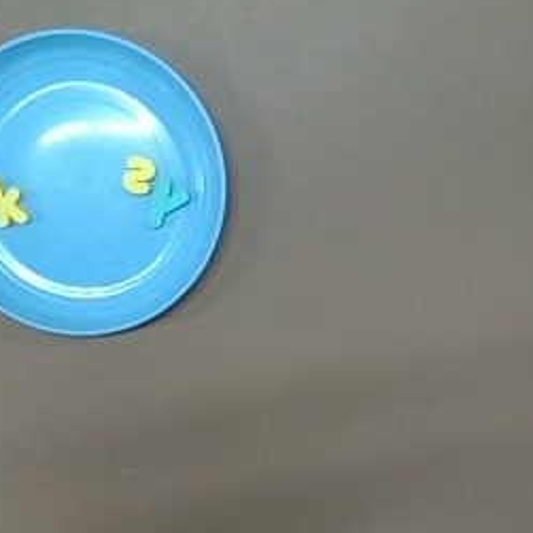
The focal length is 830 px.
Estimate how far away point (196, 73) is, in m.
0.552
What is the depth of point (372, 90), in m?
0.558
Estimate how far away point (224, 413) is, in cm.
60.4
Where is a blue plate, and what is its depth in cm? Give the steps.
Location: (75, 160)
Edges: (76, 30), (76, 334)
Apparent size = 334 - 30 = 304 px
Actual size ~ 19.8 cm
Distance = focal length * actual size / apparent size = 830 * 19.8 / 304 = 54.1 cm
